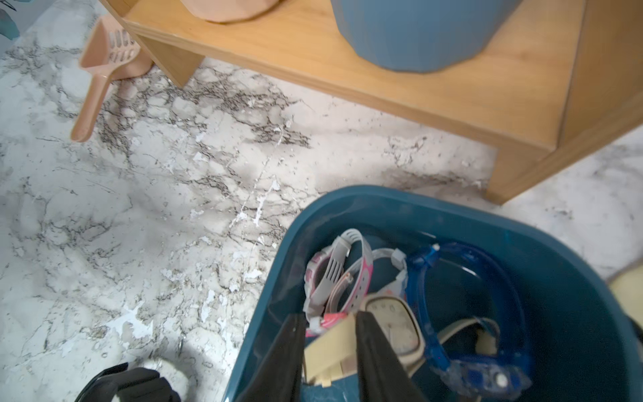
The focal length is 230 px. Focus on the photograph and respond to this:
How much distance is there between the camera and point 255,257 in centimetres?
19.6

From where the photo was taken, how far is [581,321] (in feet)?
0.364

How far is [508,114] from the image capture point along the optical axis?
0.125 m

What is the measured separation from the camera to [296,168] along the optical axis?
0.218 m

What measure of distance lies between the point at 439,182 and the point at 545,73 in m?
0.089

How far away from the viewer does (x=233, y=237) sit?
0.205m

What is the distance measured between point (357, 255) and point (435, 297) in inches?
2.43

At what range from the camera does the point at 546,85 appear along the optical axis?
0.417 ft

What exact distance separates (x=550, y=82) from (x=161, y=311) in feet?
1.031

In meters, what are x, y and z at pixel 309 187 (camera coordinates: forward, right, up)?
(0.210, -0.012, 0.011)

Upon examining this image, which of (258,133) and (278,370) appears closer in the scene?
(278,370)

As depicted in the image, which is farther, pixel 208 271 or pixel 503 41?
pixel 208 271

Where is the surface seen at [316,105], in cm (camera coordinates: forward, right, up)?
(23.8, -0.7, 9.2)

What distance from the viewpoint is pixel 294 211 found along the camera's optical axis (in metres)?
0.204

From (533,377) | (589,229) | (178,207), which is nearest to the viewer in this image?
(533,377)

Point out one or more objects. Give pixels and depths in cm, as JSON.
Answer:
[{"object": "beige watch", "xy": [400, 327], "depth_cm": 13.0}]

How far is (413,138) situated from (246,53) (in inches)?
6.14

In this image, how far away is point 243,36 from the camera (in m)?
0.173
